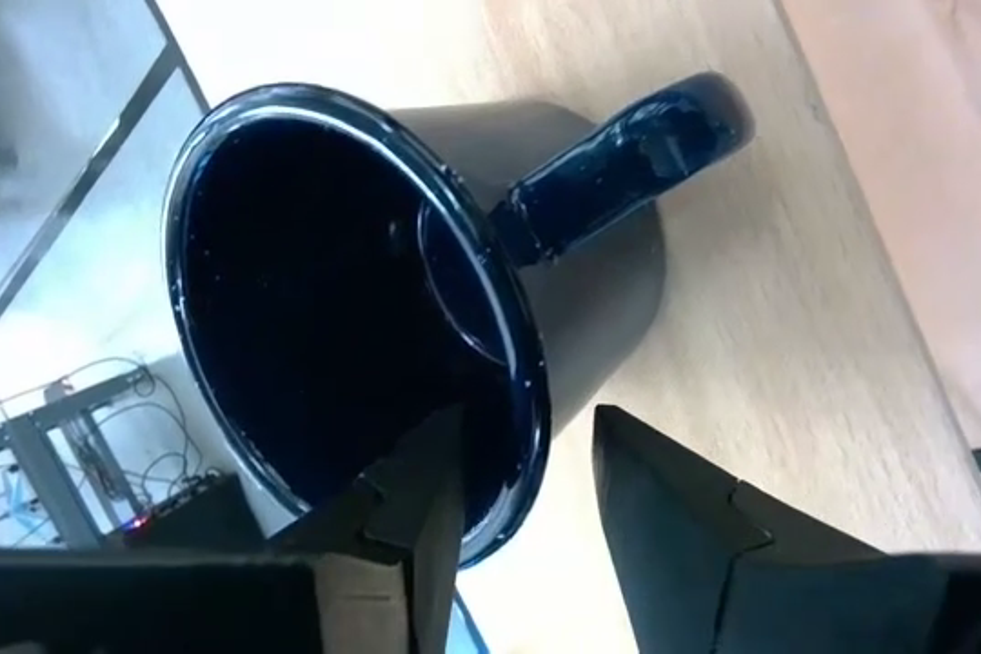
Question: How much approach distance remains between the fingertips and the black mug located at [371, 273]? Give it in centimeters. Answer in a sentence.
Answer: In the pointing direction, the distance still to close between the jaws and the black mug located at [371, 273] is 5.5 cm.

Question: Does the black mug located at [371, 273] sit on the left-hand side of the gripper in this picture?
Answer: yes

